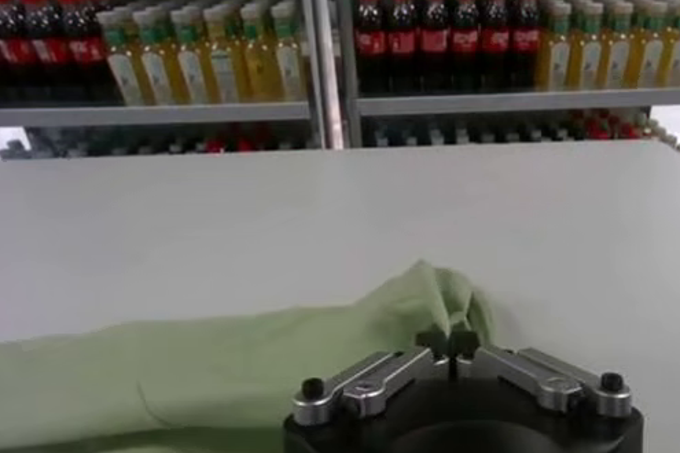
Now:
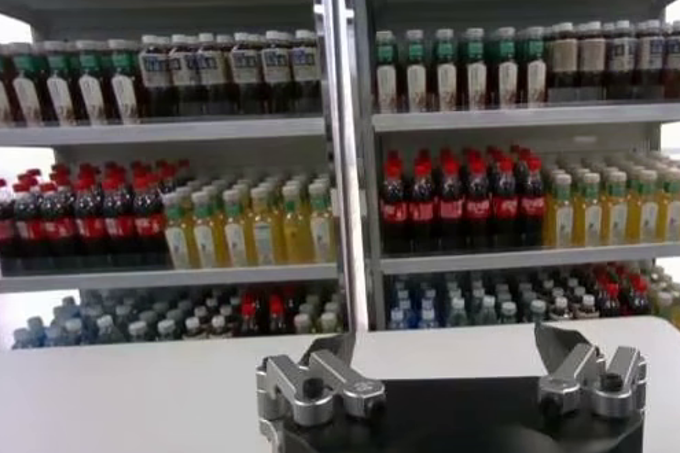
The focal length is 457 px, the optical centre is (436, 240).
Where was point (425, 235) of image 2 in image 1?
[405, 72]
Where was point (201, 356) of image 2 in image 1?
[150, 168]
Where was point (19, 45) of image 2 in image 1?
out of view
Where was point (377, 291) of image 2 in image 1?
[354, 136]
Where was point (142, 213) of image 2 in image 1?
[76, 35]
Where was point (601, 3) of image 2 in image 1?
out of view
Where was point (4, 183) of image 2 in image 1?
out of view
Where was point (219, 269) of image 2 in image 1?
[177, 107]
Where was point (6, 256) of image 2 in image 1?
out of view
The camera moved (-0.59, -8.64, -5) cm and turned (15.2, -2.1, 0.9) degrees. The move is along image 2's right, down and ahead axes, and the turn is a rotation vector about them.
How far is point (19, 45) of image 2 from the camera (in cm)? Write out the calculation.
Match in image 1: out of view, so can't triangulate
Depth: about 107.2 cm
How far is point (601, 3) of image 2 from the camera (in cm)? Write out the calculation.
Match in image 1: out of view, so can't triangulate
Depth: about 135.0 cm
